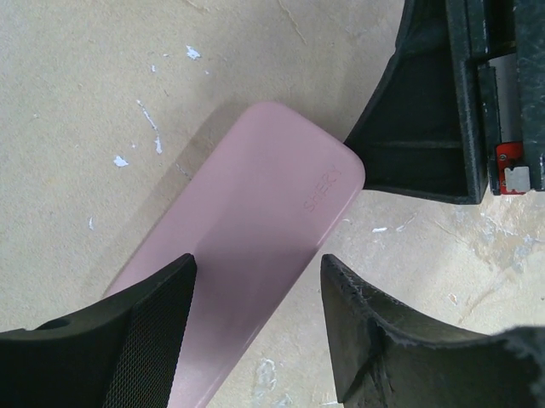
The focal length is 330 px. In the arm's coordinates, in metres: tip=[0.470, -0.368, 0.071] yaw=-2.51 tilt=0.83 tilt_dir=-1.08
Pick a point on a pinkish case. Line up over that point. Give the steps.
Pinkish case: at (267, 197)
Where the gripper would land: (257, 261)
Offset right in the picture ≈ 0.005 m
Offset up in the picture ≈ 0.029 m
Picture right, in the arm's axes = (cos(yaw), sin(yaw)) = (cos(-2.51), sin(-2.51)) = (-0.807, -0.590)
Picture up, in the arm's axes = (-sin(yaw), cos(yaw)) = (0.590, -0.807)
Move = offset right * picture right + offset up * picture up = 0.005 * (-0.807, -0.590) + 0.029 * (0.590, -0.807) = (0.013, -0.026) m
Target = tip + move = (0.470, -0.368) + (0.013, -0.026) = (0.483, -0.394) m
Length of the move = sqrt(0.013^2 + (-0.026)^2) = 0.029 m
Lined up before moving (within 0.02 m)? 0.029 >= 0.02, so no
